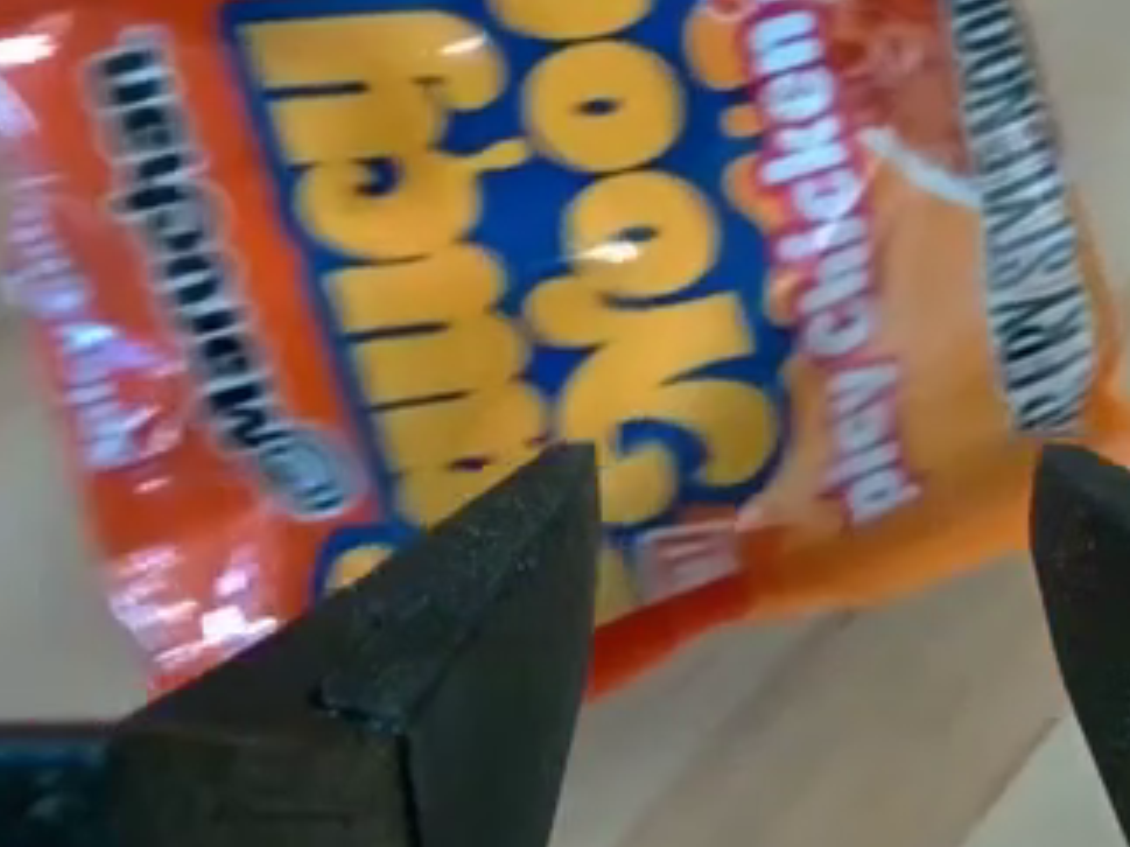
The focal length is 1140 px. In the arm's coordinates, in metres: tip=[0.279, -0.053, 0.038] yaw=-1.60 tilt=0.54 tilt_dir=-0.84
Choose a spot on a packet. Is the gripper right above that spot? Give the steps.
Packet: pixel (470, 8)
Going straight down, the gripper lands at: (757, 472)
Gap right in the picture ~ -0.031 m
Gap up in the picture ~ 0.046 m
Picture right, in the arm's axes = (cos(yaw), sin(yaw)) = (cos(-1.60), sin(-1.60)) = (-0.029, -1.000)
Picture up, in the arm's axes = (-sin(yaw), cos(yaw)) = (1.000, -0.029)
Move = gap right * picture right + gap up * picture up = -0.031 * (-0.029, -1.000) + 0.046 * (1.000, -0.029) = (0.047, 0.030) m
Goal = tip + move = (0.279, -0.053) + (0.047, 0.030) = (0.326, -0.023) m
Distance to move = sqrt(0.047**2 + 0.030**2) = 0.056 m
Lined up (within 0.02 m)? 0.056 >= 0.02, so no
